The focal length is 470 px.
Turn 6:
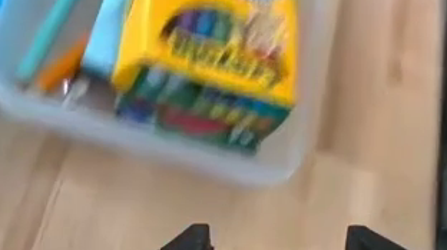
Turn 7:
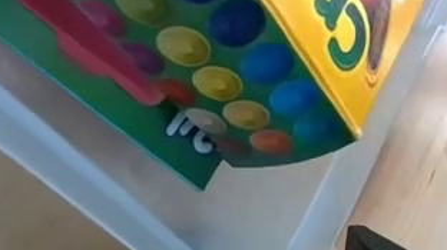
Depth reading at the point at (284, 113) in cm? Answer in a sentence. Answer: The depth of the point at (284, 113) is 8.7cm.
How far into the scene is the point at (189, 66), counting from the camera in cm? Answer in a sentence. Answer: The distance from the camera to the point at (189, 66) is 8.5cm.
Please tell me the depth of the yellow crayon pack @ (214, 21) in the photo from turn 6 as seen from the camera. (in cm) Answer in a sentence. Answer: The z-distance from the camera to the yellow crayon pack @ (214, 21) in the photo from turn 6 is 19.2cm.
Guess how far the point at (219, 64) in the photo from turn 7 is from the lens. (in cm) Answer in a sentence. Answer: The camera sees the point at (219, 64) in the photo from turn 7 at a depth of 8.3cm.
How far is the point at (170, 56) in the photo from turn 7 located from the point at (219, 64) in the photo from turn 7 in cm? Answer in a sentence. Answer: The Euclidean distance from the point at (170, 56) in the photo from turn 7 to the point at (219, 64) in the photo from turn 7 measures 0.9cm.
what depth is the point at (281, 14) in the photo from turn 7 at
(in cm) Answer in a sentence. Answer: The estimated depth of the point at (281, 14) in the photo from turn 7 from the camera is 7.3cm.
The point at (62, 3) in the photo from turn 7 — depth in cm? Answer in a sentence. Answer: Along the camera's viewing axis, the point at (62, 3) in the photo from turn 7 is 8.1cm out.
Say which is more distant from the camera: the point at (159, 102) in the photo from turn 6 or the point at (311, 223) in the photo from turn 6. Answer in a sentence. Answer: When the point at (159, 102) in the photo from turn 6 and the point at (311, 223) in the photo from turn 6 are compared by camera distance, the farther is the point at (311, 223) in the photo from turn 6.
